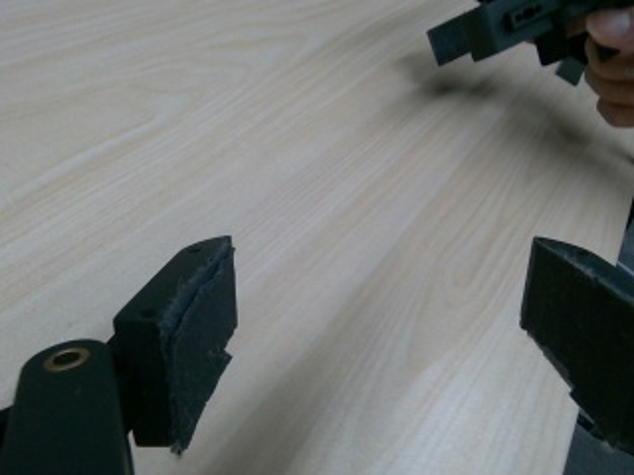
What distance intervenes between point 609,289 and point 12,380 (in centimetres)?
15.7

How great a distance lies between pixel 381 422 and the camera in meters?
0.152

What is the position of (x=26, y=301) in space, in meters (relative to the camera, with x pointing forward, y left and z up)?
(0.146, 0.095, -0.021)

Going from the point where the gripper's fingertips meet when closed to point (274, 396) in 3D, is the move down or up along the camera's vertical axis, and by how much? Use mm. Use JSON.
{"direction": "down", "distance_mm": 47}

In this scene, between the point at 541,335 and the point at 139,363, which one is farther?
the point at 541,335

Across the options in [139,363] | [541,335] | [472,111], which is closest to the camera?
[139,363]

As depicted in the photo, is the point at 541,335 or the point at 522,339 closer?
the point at 541,335

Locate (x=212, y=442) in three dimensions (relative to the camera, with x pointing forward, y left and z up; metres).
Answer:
(0.136, 0.032, -0.064)

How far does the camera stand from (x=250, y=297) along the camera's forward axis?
0.547 ft

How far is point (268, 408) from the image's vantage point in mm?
146

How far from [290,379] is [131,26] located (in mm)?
207

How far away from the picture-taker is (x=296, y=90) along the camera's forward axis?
24.6cm

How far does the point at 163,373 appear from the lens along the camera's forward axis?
0.066 metres

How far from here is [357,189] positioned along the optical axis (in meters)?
0.214

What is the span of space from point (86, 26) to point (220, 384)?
0.655ft

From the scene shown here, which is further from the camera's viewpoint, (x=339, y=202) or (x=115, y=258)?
(x=339, y=202)

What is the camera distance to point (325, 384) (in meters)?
0.155

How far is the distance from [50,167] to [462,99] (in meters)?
0.243

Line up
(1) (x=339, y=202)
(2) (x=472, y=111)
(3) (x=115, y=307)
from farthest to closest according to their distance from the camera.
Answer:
(2) (x=472, y=111) → (1) (x=339, y=202) → (3) (x=115, y=307)

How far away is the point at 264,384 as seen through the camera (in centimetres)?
14.9

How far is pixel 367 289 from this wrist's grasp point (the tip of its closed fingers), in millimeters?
71

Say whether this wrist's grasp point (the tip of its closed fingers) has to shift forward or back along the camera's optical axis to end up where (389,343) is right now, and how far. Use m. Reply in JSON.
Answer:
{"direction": "forward", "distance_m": 0.058}

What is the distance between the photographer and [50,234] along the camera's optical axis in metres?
0.161

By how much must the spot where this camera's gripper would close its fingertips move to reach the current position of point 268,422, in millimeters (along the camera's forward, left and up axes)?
(30, 32, -54)

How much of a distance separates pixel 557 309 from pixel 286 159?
152 mm

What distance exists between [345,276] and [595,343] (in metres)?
0.115

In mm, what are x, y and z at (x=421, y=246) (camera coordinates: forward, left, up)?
(204, -50, -4)
